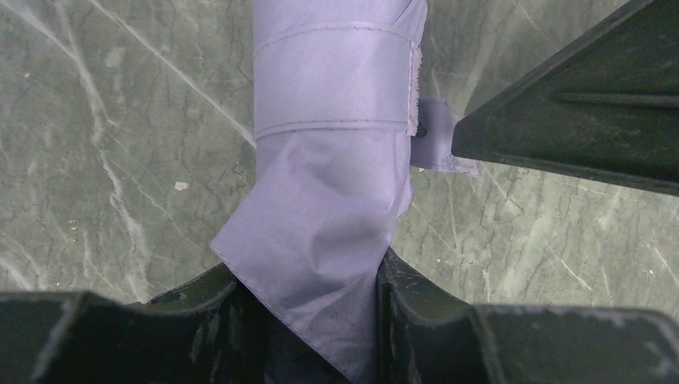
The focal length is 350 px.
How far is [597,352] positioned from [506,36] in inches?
6.96

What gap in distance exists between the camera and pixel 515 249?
7.29 inches

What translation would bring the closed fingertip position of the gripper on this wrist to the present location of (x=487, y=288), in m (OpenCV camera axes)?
(0.085, 0.033, 0.034)

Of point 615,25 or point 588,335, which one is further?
point 615,25

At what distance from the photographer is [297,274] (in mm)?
87

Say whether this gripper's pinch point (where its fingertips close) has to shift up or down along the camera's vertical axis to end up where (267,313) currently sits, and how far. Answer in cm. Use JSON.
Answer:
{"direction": "down", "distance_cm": 1.9}

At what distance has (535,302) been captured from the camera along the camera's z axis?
19.3cm

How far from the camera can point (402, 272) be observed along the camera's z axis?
96 millimetres

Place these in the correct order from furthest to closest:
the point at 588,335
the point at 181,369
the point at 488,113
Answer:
the point at 488,113
the point at 181,369
the point at 588,335

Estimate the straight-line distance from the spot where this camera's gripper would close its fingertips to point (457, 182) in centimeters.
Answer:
7.3

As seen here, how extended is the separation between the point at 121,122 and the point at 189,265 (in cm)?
6.3

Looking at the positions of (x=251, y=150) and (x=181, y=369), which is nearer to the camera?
(x=181, y=369)

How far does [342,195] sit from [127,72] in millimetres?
101

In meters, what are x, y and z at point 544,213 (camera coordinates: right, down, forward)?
(0.112, 0.010, 0.187)

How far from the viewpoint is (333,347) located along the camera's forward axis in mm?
88

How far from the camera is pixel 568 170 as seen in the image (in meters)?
0.11

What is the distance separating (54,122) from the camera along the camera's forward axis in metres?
0.13

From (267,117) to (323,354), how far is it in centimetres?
6.8

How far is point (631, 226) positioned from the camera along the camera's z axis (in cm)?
20.4

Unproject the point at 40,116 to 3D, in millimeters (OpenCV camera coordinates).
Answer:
(-111, -29, 127)

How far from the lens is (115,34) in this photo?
13.0 centimetres

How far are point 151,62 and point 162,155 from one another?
0.120ft

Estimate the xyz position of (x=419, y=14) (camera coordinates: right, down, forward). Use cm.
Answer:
(2.5, -5.6, 10.8)

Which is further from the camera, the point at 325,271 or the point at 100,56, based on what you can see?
the point at 100,56

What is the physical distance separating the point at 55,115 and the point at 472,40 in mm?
180

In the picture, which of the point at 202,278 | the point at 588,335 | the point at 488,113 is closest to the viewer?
the point at 588,335

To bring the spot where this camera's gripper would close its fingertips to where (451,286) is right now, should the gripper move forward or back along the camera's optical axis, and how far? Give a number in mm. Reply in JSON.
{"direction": "forward", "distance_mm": 29}
